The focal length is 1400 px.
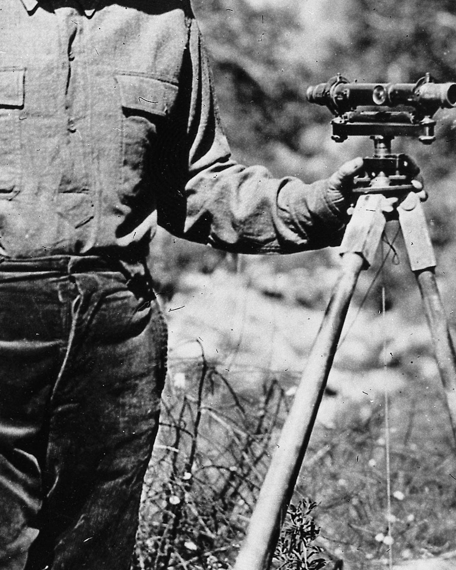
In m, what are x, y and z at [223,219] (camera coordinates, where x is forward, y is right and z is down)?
(2.84, -0.01, -0.13)

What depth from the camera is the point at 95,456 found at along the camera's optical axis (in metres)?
2.68

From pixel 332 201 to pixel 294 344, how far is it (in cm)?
407

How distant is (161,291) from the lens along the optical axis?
5.34m

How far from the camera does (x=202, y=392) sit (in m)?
4.05

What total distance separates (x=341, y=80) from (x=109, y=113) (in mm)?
441

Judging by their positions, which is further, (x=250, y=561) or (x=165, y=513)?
(x=165, y=513)

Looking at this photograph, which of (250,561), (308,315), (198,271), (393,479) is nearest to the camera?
(250,561)

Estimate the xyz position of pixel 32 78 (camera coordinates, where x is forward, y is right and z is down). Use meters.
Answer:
(2.60, -0.36, -0.38)

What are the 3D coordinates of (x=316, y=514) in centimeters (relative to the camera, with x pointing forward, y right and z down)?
(421, 27, 69)

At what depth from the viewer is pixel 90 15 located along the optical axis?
2.69 meters

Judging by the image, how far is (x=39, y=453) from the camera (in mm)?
2663

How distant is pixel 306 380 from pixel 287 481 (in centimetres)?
18

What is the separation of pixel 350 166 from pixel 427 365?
4.89 meters

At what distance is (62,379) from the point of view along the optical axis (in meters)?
2.61

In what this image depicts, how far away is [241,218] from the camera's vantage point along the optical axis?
2805mm

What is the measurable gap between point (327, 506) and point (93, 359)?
1785 millimetres

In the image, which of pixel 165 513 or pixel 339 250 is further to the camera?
pixel 165 513

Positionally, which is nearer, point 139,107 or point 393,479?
point 139,107

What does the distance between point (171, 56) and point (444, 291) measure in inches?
195

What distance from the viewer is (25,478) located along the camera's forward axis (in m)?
2.59

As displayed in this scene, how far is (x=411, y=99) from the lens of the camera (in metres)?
2.61

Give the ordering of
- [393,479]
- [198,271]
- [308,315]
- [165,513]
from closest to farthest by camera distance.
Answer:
[165,513]
[393,479]
[198,271]
[308,315]
